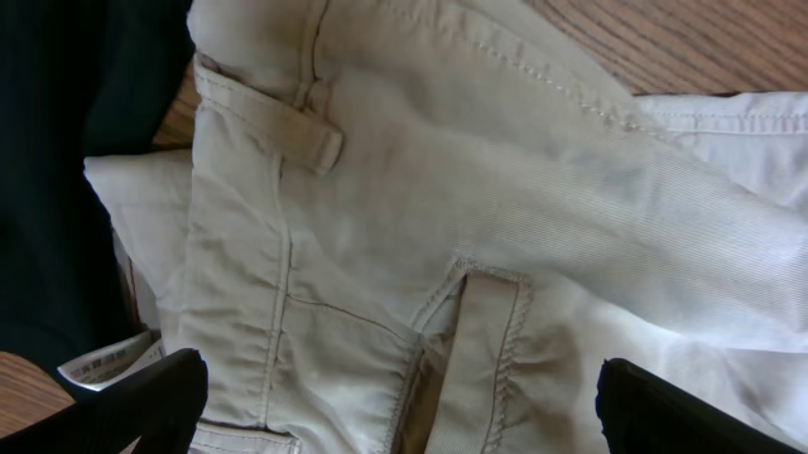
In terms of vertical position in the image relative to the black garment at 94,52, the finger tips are further down.
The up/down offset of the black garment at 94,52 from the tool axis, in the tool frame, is 6.6cm up.
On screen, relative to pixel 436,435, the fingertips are higher.
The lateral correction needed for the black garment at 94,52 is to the left.
